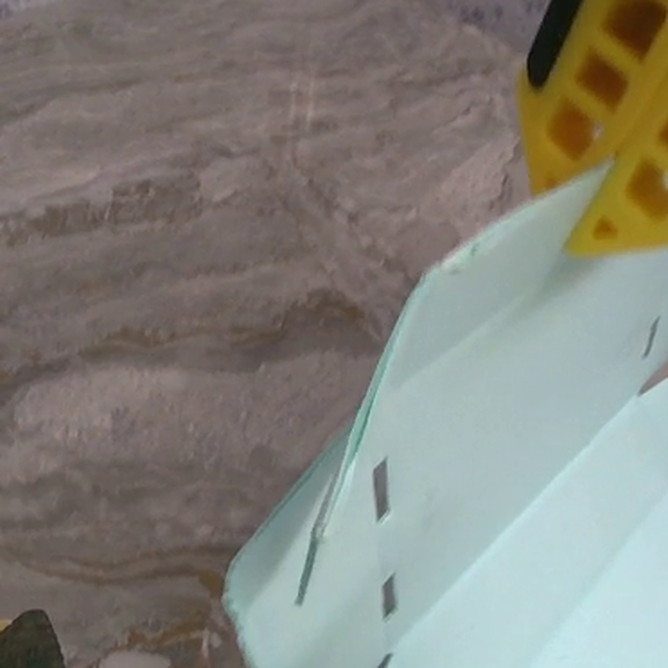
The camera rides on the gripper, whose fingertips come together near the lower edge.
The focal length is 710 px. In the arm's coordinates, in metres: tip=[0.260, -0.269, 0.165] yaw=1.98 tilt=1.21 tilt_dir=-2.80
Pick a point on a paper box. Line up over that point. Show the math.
Paper box: at (514, 503)
Spot straight below the gripper: below the image
Gap right in the image ~ 0.061 m
Gap up in the image ~ 0.098 m
Image right, in the arm's axes = (cos(yaw), sin(yaw)) = (cos(1.98), sin(1.98)) = (-0.398, 0.917)
Image up, in the arm's axes = (-sin(yaw), cos(yaw)) = (-0.917, -0.398)
Move = gap right * image right + gap up * image up = 0.061 * (-0.398, 0.917) + 0.098 * (-0.917, -0.398) = (-0.114, 0.017) m
Target = tip + move = (0.260, -0.269) + (-0.114, 0.017) = (0.146, -0.252) m
Distance to move = sqrt((-0.114)**2 + 0.017**2) = 0.115 m
Lined up already (within 0.02 m)? 0.115 >= 0.02, so no
